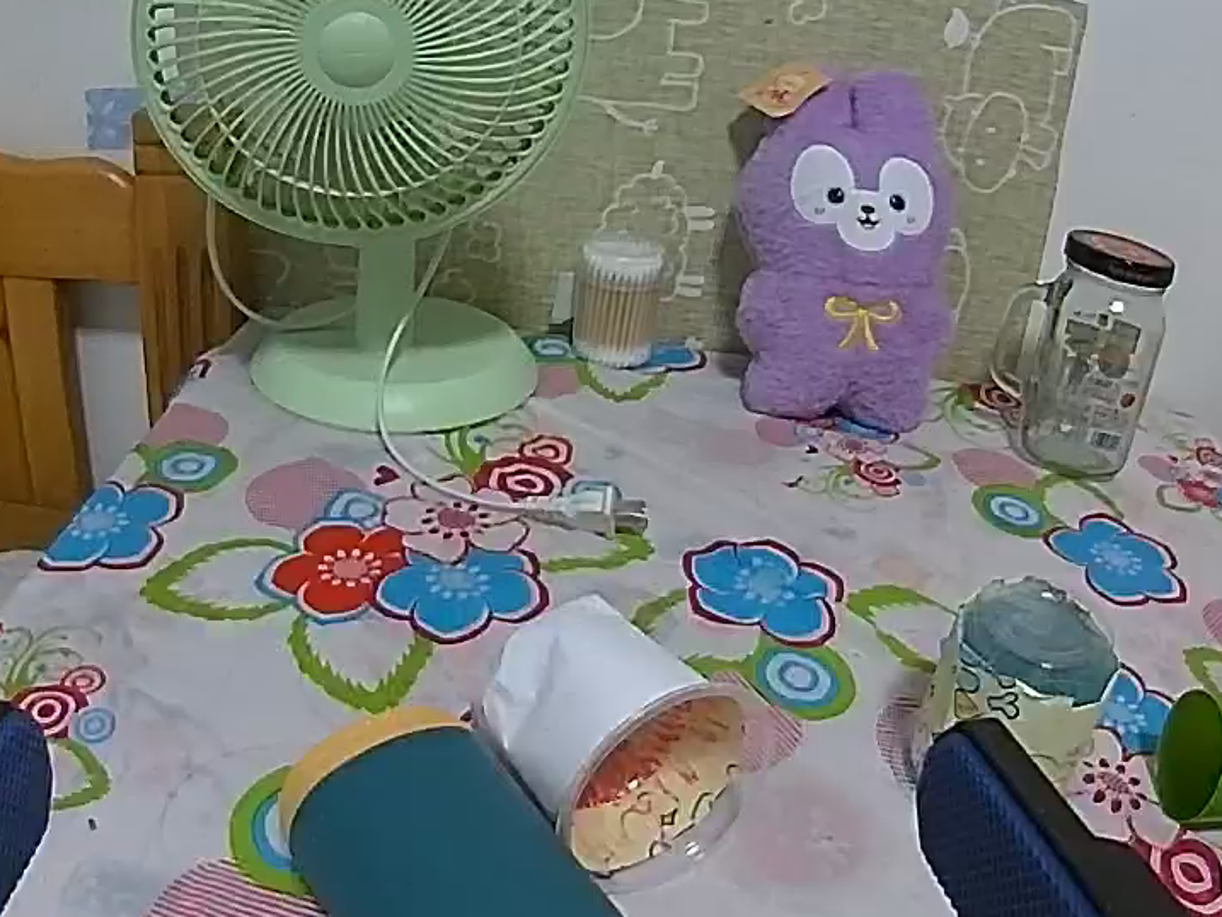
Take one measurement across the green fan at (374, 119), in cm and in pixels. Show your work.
Physical size ~ 20.5 cm
Opposite edges: (142, 86), (547, 145)
Size in the image = sqrt((547 - 142)**2 + (145 - 86)**2) = 409 px
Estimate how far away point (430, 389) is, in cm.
59.9
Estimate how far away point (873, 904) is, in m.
0.30
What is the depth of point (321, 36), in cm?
45.3
